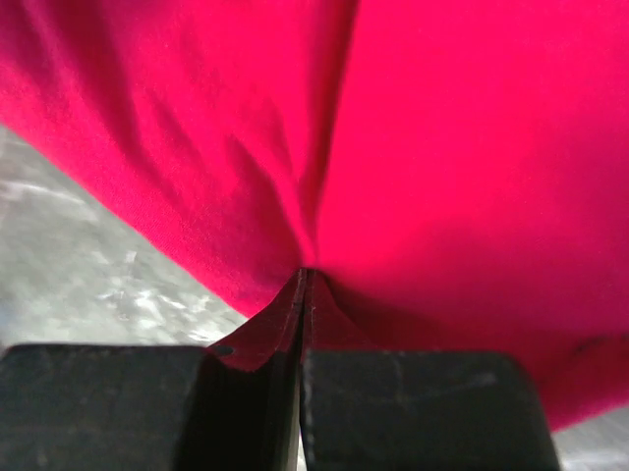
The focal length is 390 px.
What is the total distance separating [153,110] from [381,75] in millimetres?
82

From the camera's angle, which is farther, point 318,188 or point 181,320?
point 181,320

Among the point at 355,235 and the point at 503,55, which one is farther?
the point at 355,235

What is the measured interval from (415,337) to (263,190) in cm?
7.4

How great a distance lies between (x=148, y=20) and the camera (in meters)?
0.12

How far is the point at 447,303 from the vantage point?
127mm

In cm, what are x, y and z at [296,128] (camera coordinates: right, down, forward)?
(-0.8, -3.4, 12.3)

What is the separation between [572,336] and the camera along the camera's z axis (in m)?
0.11

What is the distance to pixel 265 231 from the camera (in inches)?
5.55

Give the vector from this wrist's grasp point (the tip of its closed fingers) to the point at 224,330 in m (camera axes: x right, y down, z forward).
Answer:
(-0.046, 0.033, 0.055)

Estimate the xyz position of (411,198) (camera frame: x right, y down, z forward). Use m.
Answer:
(0.027, -0.011, 0.119)

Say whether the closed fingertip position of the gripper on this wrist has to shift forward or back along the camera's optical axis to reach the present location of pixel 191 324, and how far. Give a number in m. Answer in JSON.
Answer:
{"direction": "forward", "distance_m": 0.069}

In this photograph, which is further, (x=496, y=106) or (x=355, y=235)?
(x=355, y=235)

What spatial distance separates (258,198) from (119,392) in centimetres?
10.8

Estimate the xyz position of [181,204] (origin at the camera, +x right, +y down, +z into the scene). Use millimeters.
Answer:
(-53, -11, 144)

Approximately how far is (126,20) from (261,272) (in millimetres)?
98

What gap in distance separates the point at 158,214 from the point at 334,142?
7.5 cm

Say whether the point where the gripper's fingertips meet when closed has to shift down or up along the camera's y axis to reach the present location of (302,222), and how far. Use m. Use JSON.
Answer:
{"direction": "up", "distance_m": 0.022}

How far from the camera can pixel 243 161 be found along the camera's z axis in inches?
5.23

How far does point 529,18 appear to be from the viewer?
90 millimetres

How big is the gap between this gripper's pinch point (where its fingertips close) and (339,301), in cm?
1.5

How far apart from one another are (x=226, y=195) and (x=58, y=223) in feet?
0.61

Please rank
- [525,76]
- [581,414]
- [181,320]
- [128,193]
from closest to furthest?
[525,76] → [581,414] → [128,193] → [181,320]

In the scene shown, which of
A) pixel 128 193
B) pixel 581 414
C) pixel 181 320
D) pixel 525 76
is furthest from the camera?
pixel 181 320

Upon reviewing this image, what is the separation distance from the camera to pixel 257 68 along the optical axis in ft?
0.39

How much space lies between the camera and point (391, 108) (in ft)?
0.37

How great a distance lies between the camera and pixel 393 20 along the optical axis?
0.335 ft
